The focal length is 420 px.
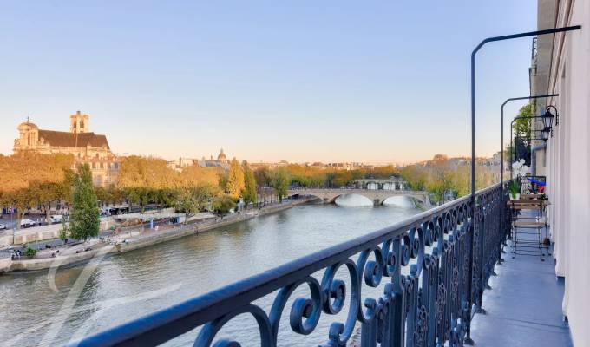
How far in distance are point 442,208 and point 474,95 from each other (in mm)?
1477

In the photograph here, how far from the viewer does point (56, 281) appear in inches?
931

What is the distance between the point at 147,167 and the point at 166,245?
1845 centimetres

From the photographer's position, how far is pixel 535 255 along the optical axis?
20.2 feet

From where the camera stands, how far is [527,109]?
24281 millimetres

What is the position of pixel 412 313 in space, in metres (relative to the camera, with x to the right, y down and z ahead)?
(0.51, 0.61, 1.83)

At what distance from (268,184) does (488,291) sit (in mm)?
66862

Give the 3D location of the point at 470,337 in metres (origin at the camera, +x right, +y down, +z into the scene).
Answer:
(1.31, 1.23, 3.15)

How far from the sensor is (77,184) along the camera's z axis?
104 ft

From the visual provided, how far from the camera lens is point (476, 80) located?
11.8 feet

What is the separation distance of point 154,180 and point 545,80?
43.8m

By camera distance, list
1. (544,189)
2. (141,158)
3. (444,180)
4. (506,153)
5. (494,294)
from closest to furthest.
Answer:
(494,294)
(544,189)
(506,153)
(444,180)
(141,158)

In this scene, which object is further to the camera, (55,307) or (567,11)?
(55,307)

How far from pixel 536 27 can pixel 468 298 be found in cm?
593

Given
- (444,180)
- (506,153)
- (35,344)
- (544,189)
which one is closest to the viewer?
(544,189)

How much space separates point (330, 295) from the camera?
1060mm

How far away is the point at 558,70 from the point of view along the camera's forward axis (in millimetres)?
6082

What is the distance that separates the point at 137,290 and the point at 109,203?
3106cm

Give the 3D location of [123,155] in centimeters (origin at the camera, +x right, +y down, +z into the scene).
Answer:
(-2637, -274, 6469)

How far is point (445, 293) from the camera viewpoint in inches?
96.2

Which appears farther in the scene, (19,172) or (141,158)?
(141,158)

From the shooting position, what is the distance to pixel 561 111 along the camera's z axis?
199 inches

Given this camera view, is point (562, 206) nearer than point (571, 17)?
No
